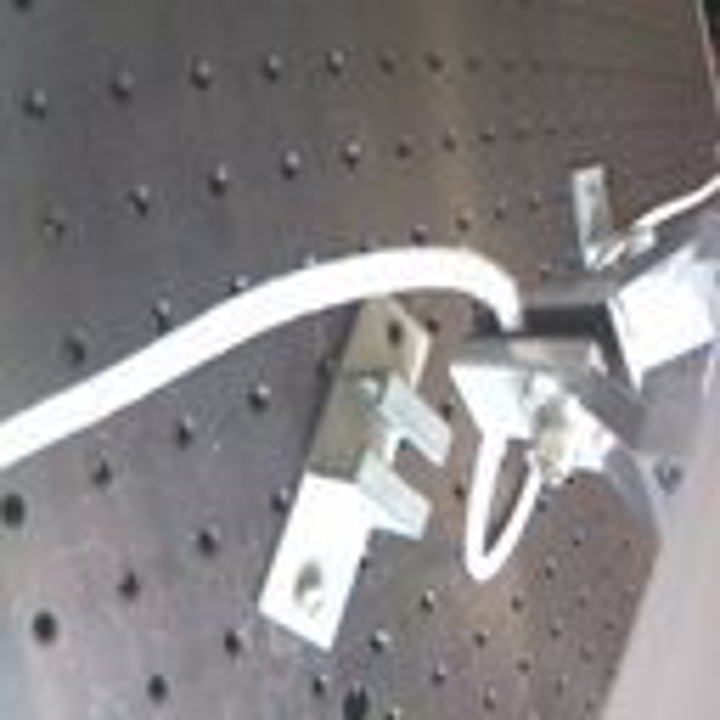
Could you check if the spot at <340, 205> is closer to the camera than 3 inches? No
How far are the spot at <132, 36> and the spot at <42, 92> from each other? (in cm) 3.0 centimeters
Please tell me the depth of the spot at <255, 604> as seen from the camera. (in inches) 6.9 inches
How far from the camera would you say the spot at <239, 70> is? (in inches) 7.0 inches
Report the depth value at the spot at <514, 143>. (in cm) 25.9 centimeters
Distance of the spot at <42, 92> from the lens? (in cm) 14.3 centimeters
